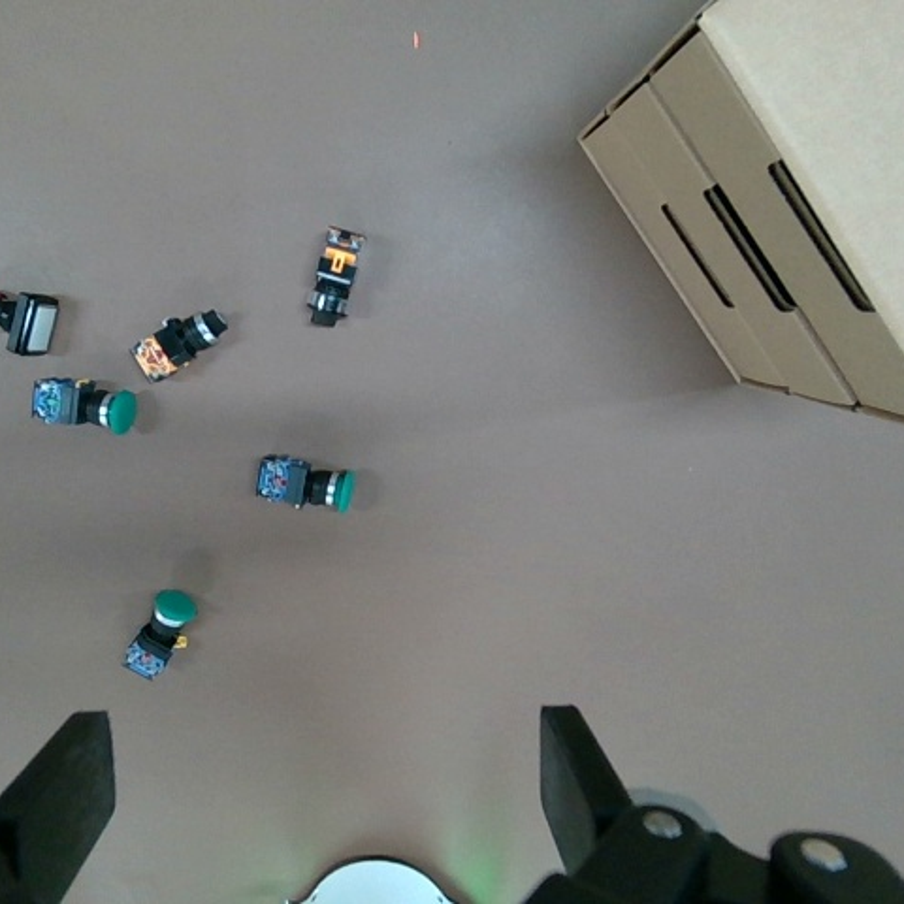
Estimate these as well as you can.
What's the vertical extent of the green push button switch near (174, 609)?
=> Its top is 1.2 in up.
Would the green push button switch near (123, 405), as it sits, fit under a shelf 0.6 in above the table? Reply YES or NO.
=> NO
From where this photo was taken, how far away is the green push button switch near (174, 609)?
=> The camera is 25.1 in from the green push button switch near (174, 609).
